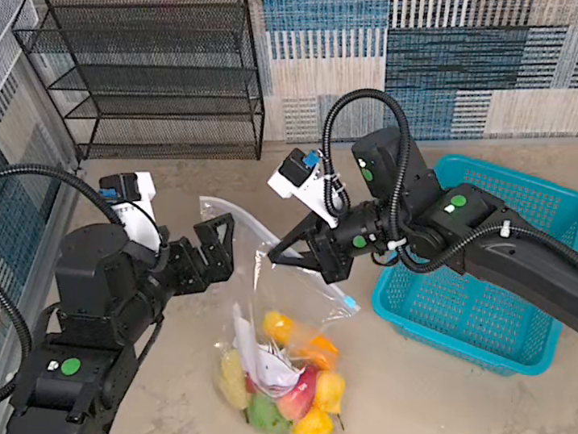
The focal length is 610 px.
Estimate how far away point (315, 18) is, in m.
1.052
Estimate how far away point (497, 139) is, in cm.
127.5
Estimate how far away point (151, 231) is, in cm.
73.2
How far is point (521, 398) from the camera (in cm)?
90.5
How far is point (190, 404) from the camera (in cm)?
90.3
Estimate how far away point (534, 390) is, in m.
0.908
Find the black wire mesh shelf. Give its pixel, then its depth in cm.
(121, 59), 110.3 cm
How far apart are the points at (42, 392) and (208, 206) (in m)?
0.343
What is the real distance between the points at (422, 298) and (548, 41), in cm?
51.5
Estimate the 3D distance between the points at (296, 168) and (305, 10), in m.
0.469
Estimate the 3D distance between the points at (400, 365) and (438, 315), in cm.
11.1
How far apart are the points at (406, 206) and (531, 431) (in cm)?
44.9
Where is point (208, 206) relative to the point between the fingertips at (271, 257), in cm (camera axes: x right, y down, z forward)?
-8.8, -6.2, 5.0
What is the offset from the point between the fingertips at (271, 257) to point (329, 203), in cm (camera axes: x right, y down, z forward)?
7.3, -6.6, -7.2
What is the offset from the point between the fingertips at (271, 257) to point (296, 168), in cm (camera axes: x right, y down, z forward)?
3.7, -10.5, -8.0
